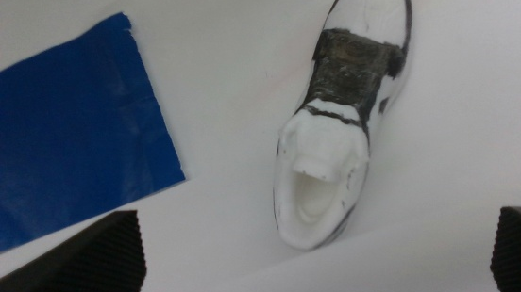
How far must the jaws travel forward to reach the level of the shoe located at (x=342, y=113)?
10.1 cm from the fingertips.
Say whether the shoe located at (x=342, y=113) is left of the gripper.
No.
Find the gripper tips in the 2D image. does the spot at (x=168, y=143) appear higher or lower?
In the 2D image, the spot at (x=168, y=143) appears higher than the gripper tips.
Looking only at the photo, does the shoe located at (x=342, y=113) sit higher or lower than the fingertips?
The shoe located at (x=342, y=113) is higher in the photo.
